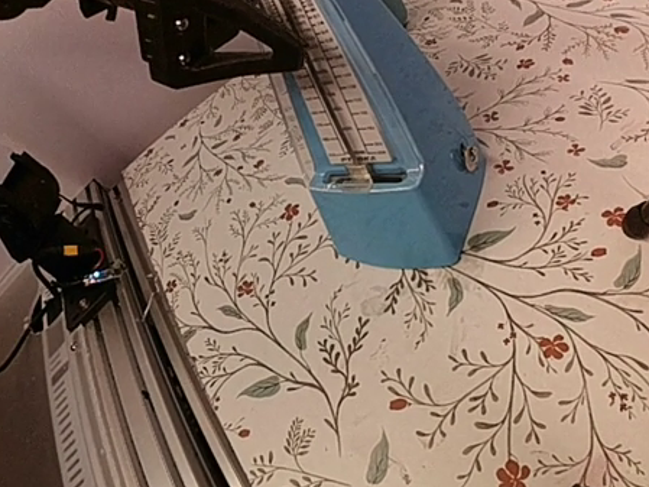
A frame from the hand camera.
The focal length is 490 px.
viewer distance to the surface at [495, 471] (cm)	21
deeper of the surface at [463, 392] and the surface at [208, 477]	surface at [208, 477]
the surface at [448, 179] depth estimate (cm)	30
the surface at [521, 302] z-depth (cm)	26
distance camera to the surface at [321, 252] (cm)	37
